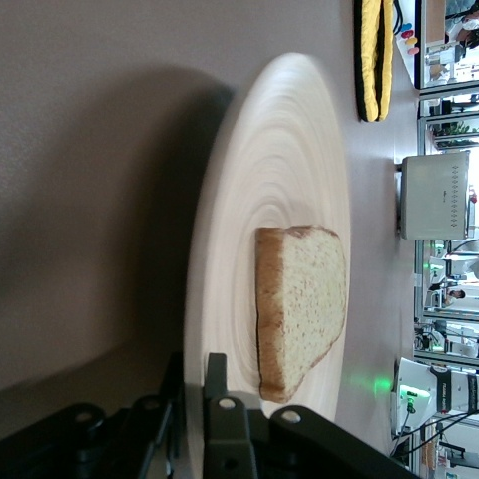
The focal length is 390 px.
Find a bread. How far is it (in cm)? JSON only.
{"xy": [301, 266], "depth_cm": 27.3}
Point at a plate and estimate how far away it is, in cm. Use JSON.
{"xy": [276, 167], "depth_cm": 25.8}
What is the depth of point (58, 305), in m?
0.154
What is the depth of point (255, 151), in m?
0.230
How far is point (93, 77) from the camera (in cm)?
16.7
